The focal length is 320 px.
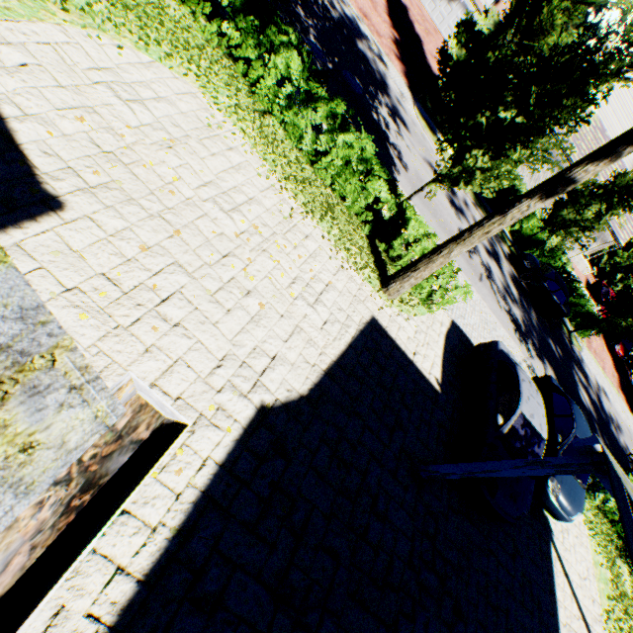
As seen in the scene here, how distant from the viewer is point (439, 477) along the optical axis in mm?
6543

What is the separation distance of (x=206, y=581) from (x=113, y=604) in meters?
0.96

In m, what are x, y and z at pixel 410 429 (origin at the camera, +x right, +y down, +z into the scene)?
(2.18, 2.61, 7.30)

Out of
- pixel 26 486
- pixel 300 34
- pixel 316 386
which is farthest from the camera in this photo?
pixel 300 34

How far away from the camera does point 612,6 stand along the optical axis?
54.7 ft

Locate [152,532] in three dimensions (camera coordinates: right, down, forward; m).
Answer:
(-1.86, 2.46, 3.60)

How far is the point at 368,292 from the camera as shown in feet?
27.4

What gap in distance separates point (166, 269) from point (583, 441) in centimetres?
702

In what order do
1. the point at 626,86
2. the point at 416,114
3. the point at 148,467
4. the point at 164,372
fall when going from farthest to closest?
the point at 416,114 > the point at 626,86 > the point at 164,372 > the point at 148,467

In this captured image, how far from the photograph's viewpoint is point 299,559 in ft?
14.9

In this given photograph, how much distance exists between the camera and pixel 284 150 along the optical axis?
835 cm

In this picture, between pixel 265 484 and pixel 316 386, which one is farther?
pixel 316 386

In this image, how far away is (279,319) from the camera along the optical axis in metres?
6.02

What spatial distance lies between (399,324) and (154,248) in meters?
6.23

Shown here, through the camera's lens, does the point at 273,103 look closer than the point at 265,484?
No

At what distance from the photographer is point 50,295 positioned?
3.84 meters

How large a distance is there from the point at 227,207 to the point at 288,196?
1.93 metres

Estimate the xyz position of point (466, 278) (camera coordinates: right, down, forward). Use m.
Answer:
(6.43, -1.63, 13.58)

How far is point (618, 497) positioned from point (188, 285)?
6722 mm

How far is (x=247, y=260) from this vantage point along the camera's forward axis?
6.07 metres

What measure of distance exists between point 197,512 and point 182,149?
615cm

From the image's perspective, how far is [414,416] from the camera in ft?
24.9

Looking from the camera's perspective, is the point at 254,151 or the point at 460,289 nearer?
the point at 254,151
